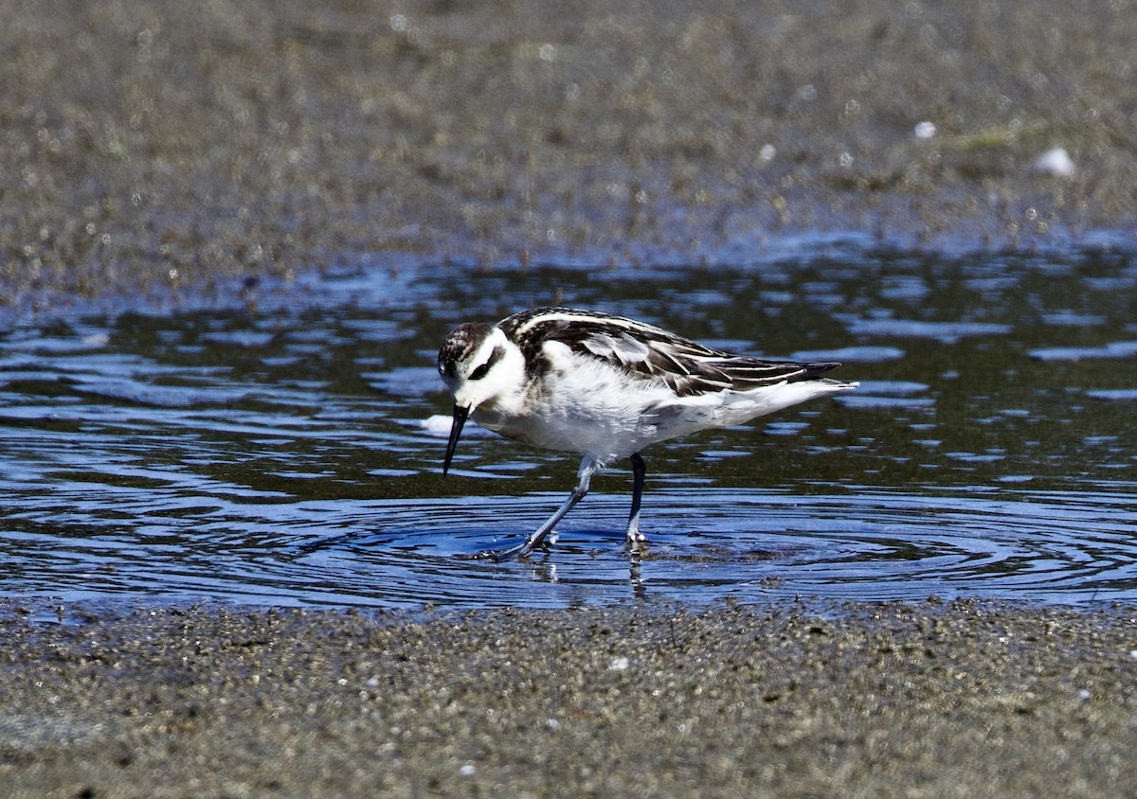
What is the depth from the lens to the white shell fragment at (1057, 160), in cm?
1588.3
